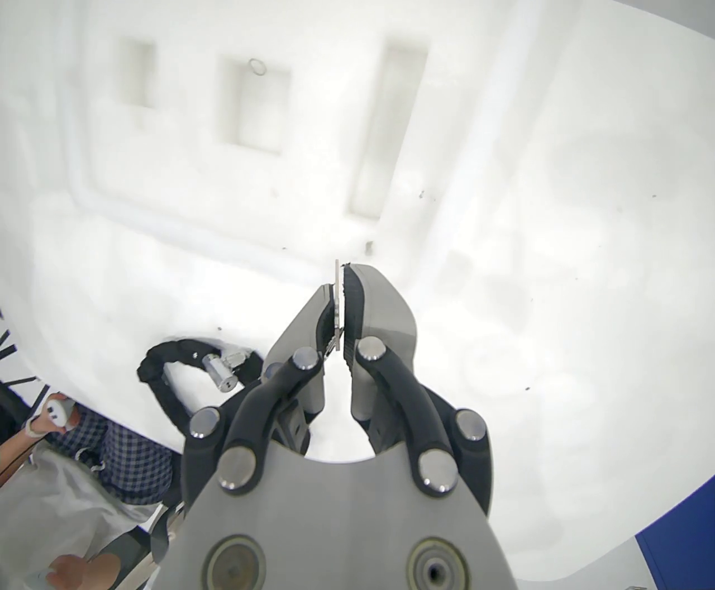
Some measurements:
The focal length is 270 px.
please estimate depth for the silver cylinder seen at (219, 376)
25.6 centimeters from the camera.
please estimate depth for point (468, 532)
5.0 centimeters from the camera.
please estimate depth for point (216, 391)
33.5 centimeters from the camera.
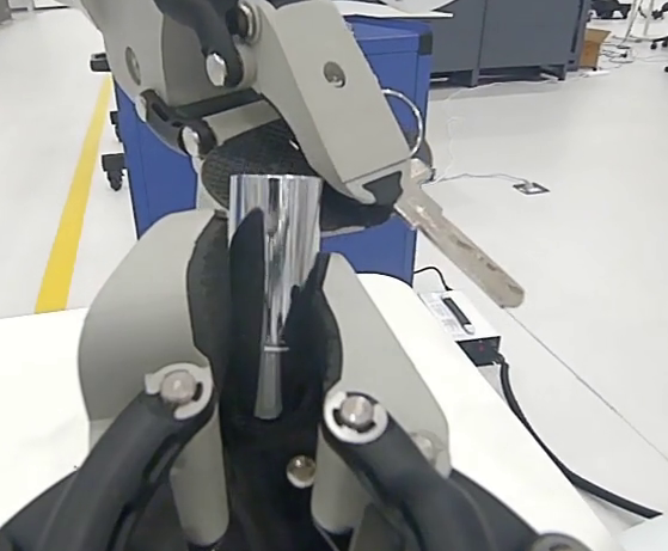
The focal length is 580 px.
please estimate depth for the chrome cylinder seen at (273, 270)
11.7 centimeters from the camera.
please estimate depth for point (23, 335)
55.3 centimeters from the camera.
please estimate depth for point (353, 429)
8.7 centimeters from the camera.
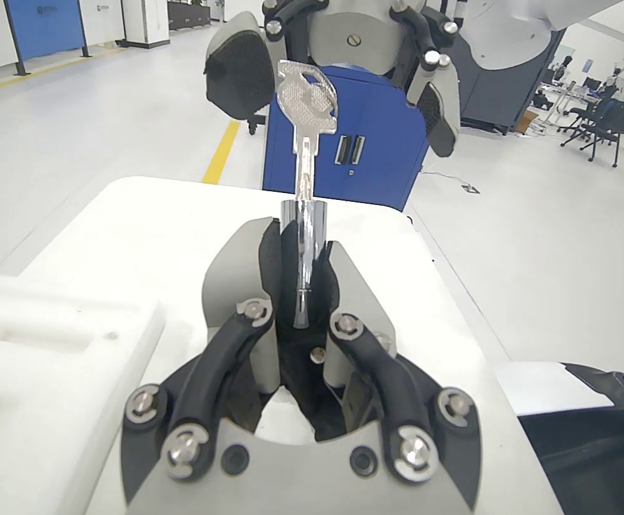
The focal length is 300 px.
please estimate depth for the silver key seen at (308, 105)
11.9 centimeters from the camera.
please estimate depth for point (442, 212)
218.7 centimeters from the camera.
please estimate depth for point (585, 361)
131.5 centimeters from the camera.
